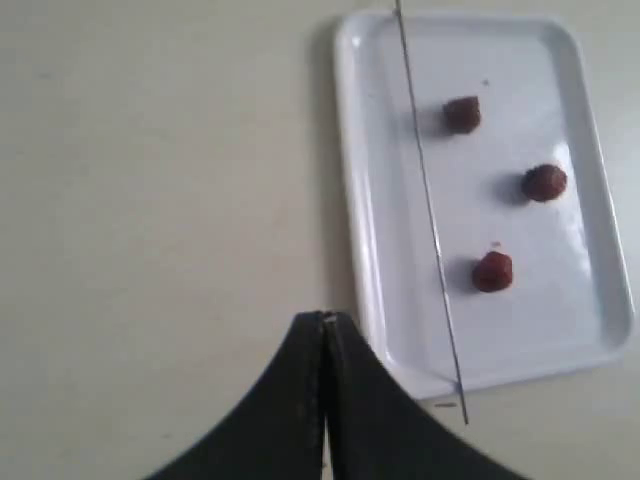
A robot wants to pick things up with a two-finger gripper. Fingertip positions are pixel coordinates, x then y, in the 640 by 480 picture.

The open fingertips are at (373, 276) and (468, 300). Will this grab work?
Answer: No

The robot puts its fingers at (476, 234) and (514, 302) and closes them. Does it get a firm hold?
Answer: Yes

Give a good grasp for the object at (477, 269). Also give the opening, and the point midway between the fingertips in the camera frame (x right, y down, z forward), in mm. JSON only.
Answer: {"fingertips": [[459, 264], [515, 281]], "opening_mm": 40, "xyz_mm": [110, 36, 320]}

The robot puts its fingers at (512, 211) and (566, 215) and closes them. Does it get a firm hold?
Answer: No

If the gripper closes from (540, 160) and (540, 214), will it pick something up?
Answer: Yes

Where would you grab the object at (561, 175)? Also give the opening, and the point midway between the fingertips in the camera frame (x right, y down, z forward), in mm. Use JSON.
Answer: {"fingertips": [[503, 182], [572, 191]], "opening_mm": 53, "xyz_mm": [152, -21, 342]}

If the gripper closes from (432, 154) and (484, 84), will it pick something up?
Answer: Yes

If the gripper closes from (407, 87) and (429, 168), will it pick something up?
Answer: No

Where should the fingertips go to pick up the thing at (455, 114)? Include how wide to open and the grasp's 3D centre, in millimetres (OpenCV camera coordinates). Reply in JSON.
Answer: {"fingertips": [[444, 81], [469, 160]], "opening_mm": 58, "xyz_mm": [94, -66, 337]}

